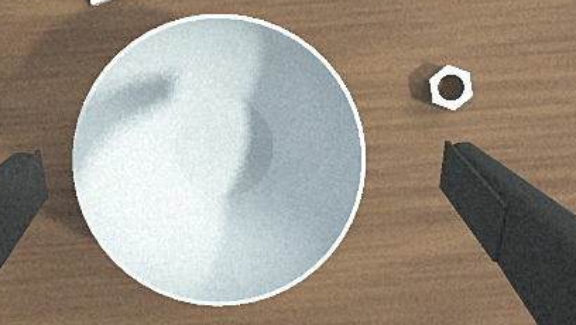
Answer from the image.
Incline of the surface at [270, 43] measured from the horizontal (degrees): 71
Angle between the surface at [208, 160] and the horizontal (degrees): 0
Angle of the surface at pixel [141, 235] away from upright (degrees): 26
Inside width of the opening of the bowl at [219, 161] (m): 0.112
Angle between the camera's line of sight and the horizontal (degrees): 81
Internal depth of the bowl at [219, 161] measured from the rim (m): 0.055
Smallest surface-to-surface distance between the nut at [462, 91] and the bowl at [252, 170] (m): 0.056
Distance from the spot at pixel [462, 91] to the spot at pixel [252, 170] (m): 0.109
